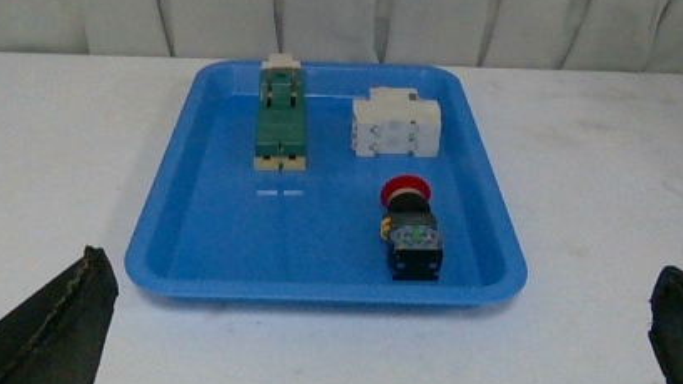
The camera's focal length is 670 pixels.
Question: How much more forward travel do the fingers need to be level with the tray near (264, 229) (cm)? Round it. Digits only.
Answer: 32

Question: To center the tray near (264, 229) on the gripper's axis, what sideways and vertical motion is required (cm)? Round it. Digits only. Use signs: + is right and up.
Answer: [-4, -26]

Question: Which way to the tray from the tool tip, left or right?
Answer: left

